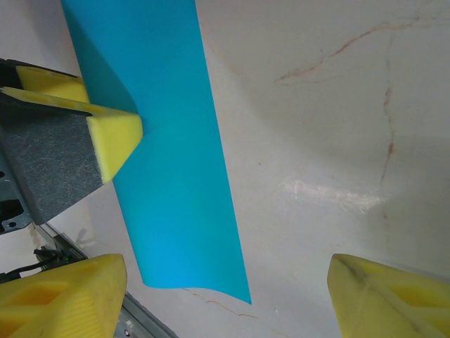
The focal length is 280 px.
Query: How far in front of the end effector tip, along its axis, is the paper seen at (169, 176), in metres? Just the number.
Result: 0.078
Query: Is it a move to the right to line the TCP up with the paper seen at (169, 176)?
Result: no
